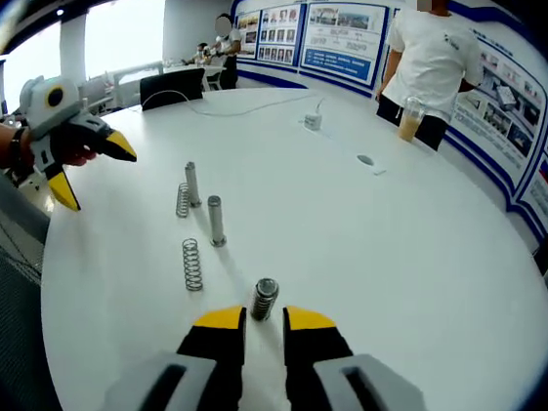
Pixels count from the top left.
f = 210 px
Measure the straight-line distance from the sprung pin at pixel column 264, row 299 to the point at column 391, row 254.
They're about 18.8 centimetres apart.
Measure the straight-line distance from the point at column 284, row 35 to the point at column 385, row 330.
They're about 361.7 centimetres apart.
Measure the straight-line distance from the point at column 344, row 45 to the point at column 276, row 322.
They're about 274.6 centimetres apart.
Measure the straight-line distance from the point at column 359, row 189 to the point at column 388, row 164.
They're about 17.8 centimetres apart.
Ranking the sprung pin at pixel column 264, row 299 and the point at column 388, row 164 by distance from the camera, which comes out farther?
That's the point at column 388, row 164.
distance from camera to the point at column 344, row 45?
It's 180.6 centimetres away.
